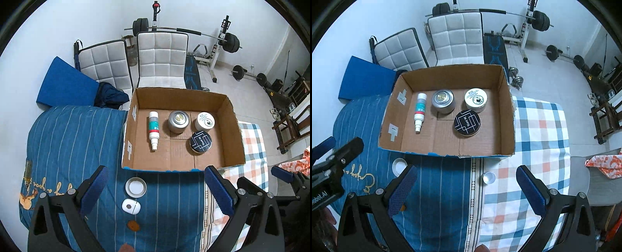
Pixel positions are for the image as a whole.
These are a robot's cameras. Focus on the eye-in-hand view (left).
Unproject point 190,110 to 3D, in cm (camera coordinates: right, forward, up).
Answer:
(13.5, 44.5, 8.1)

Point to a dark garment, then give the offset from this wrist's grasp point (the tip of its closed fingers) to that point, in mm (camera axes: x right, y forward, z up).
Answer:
(111,95), offset (-321, 655, 295)

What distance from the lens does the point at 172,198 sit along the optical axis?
323 millimetres

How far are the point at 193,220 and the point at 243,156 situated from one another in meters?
0.250

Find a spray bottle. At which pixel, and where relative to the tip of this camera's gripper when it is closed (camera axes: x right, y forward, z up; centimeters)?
(153,129), offset (-0.7, 25.1, 4.0)

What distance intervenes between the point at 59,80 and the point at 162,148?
67.7 cm

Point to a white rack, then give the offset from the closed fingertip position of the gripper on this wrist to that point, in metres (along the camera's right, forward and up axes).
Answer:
(219, 46), offset (0.941, 1.112, 1.296)

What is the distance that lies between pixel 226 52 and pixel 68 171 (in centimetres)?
254.8

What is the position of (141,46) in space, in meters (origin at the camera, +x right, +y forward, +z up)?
(-0.107, 0.736, 0.644)

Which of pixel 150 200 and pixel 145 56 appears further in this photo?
pixel 145 56

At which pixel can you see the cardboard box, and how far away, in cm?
(235,135), 31.8 cm

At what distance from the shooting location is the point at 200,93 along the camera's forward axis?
1.198ft

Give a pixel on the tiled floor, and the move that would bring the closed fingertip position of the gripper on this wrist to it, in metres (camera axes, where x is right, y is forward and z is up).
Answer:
(223, 81), offset (1.109, 1.490, 0.856)

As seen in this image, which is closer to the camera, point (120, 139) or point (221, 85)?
point (120, 139)

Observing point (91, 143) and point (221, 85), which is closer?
point (91, 143)

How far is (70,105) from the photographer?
1.475 ft

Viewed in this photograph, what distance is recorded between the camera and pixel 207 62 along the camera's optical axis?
5.516ft

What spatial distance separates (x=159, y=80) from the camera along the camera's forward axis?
97.2 centimetres

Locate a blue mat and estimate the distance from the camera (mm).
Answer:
(64, 85), 503 mm

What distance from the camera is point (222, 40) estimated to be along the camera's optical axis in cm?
111.1

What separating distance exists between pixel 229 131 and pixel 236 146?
0.213 ft

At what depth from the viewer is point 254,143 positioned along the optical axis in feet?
1.299

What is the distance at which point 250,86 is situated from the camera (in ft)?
5.466
